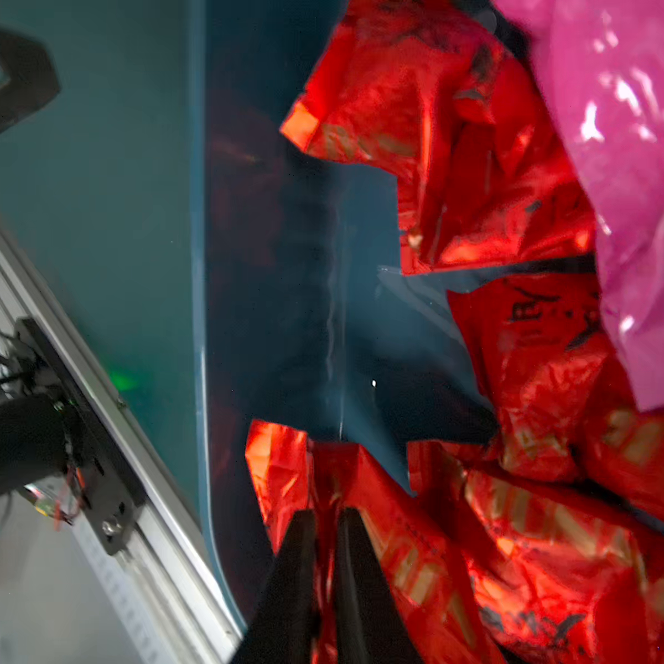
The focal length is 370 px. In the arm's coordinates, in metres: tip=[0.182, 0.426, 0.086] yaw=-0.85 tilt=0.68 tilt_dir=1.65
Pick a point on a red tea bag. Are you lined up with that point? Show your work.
Red tea bag: at (587, 589)
Where the gripper would land, going straight down: (400, 446)
Offset right in the image ~ 0.062 m
Offset up in the image ~ -0.013 m
Image right, in the arm's axes = (cos(yaw), sin(yaw)) = (cos(-0.85), sin(-0.85)) = (0.660, -0.751)
Image up, in the arm's axes = (-sin(yaw), cos(yaw)) = (0.751, 0.660)
Move = offset right * image right + offset up * image up = 0.062 * (0.660, -0.751) + (-0.013) * (0.751, 0.660) = (0.031, -0.055) m
Goal = tip + move = (0.182, 0.426) + (0.031, -0.055) = (0.213, 0.371) m
Distance to move = sqrt(0.031**2 + (-0.055)**2) = 0.063 m
Lined up (within 0.02 m)? 0.063 >= 0.02, so no
